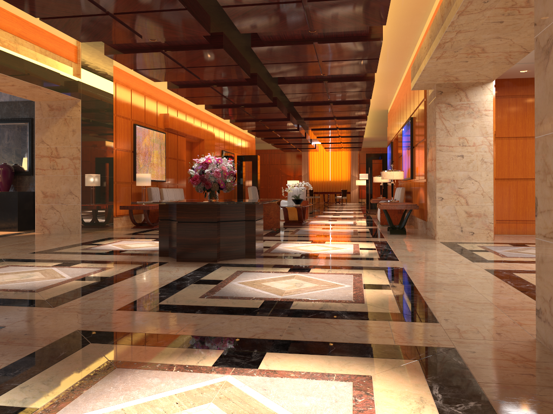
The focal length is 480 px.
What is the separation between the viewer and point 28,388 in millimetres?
2145

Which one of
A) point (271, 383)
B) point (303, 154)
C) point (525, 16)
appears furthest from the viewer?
point (303, 154)

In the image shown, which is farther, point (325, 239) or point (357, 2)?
point (325, 239)

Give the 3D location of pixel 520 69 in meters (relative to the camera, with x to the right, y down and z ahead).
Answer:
(4.17, -2.03, 8.17)

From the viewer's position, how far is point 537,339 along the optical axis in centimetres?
282

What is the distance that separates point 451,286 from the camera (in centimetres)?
436

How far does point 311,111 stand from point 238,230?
9.08 metres

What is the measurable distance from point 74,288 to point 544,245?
3.75 m

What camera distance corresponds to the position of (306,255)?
6.47 m

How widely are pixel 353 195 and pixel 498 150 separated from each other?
23552 mm

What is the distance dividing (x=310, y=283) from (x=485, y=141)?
5209 mm

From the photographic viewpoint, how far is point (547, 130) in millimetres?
2656

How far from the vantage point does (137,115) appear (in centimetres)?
1244

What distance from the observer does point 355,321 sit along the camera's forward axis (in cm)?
322

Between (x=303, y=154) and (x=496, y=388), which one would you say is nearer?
(x=496, y=388)

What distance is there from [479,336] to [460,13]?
11.6 feet

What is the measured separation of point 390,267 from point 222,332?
2.95 metres

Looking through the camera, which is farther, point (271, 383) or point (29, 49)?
point (29, 49)

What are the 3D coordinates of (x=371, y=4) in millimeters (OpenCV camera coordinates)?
(1230, -2371, 6177)

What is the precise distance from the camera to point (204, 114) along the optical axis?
18.1 m

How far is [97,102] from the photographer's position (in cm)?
1038

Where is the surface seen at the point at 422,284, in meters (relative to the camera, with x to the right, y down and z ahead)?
(1.36, 0.90, 4.47)

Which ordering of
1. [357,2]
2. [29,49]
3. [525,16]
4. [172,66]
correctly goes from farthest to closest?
[172,66], [29,49], [357,2], [525,16]
